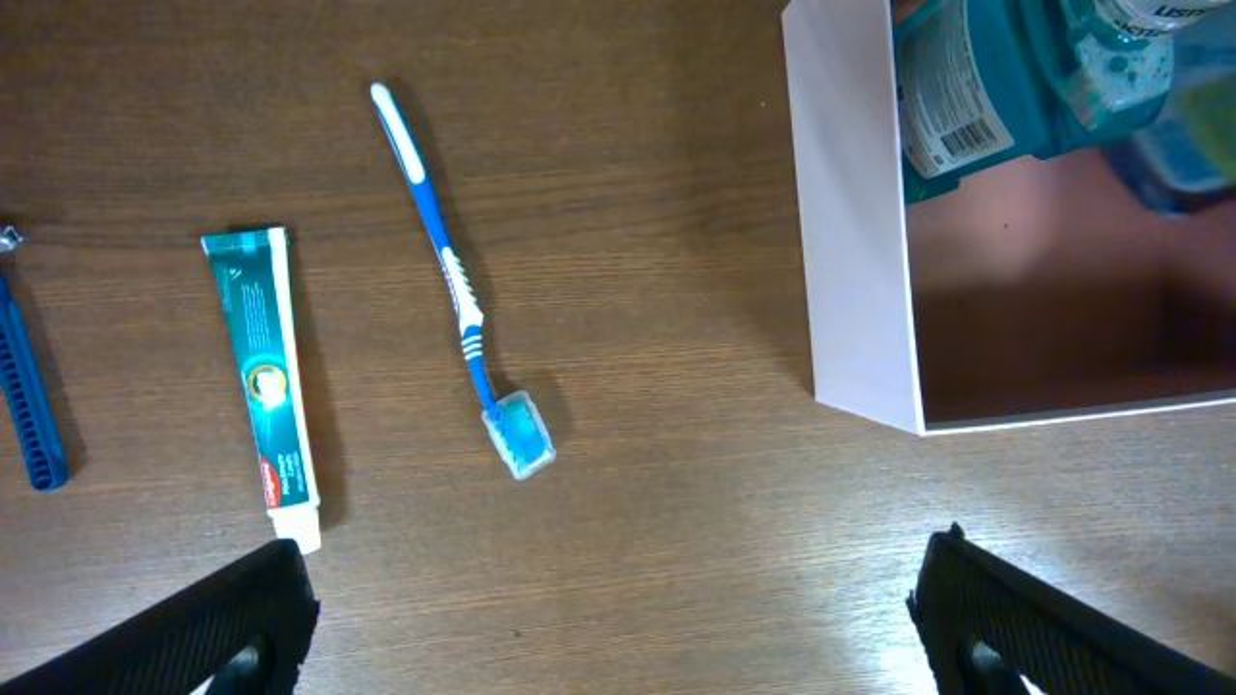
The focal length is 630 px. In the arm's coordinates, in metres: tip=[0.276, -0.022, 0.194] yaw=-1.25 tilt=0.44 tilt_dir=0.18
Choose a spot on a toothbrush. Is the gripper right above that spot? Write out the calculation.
Toothbrush: at (512, 421)
Spot straight below the gripper: (586, 411)
Offset right in the picture: about -0.034 m
Offset up in the picture: about -0.004 m
Picture right, in the arm's axes = (cos(yaw), sin(yaw)) = (cos(-1.25), sin(-1.25)) = (0.315, -0.949)
Picture up, in the arm's axes = (-sin(yaw), cos(yaw)) = (0.949, 0.315)
Move = offset right * picture right + offset up * picture up = -0.034 * (0.315, -0.949) + (-0.004) * (0.949, 0.315) = (-0.015, 0.031) m
Goal = tip + move = (0.276, -0.022) + (-0.015, 0.031) = (0.261, 0.009) m
Length of the move = sqrt((-0.015)^2 + 0.031^2) = 0.034 m
Lined up (within 0.02 m)? 0.034 >= 0.02, so no
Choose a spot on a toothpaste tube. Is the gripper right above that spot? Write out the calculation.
Toothpaste tube: at (246, 253)
Spot straight below the gripper: (586, 411)
Offset right in the picture: about -0.152 m
Offset up in the picture: about 0.070 m
Picture right, in the arm's axes = (cos(yaw), sin(yaw)) = (cos(-1.25), sin(-1.25)) = (0.315, -0.949)
Picture up, in the arm's axes = (-sin(yaw), cos(yaw)) = (0.949, 0.315)
Move = offset right * picture right + offset up * picture up = -0.152 * (0.315, -0.949) + 0.070 * (0.949, 0.315) = (0.019, 0.166) m
Goal = tip + move = (0.276, -0.022) + (0.019, 0.166) = (0.295, 0.144) m
Length of the move = sqrt(0.019^2 + 0.166^2) = 0.167 m
Lined up (within 0.02 m)? 0.167 >= 0.02, so no
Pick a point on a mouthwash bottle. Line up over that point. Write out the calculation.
Mouthwash bottle: at (1032, 76)
Spot straight below the gripper: (586, 411)
Offset right in the picture: about 0.133 m
Offset up in the picture: about 0.118 m
Picture right, in the arm's axes = (cos(yaw), sin(yaw)) = (cos(-1.25), sin(-1.25)) = (0.315, -0.949)
Picture up, in the arm's axes = (-sin(yaw), cos(yaw)) = (0.949, 0.315)
Move = offset right * picture right + offset up * picture up = 0.133 * (0.315, -0.949) + 0.118 * (0.949, 0.315) = (0.154, -0.089) m
Goal = tip + move = (0.276, -0.022) + (0.154, -0.089) = (0.430, -0.111) m
Length of the move = sqrt(0.154^2 + (-0.089)^2) = 0.178 m
Lined up before moving (within 0.02 m)? 0.178 >= 0.02, so no
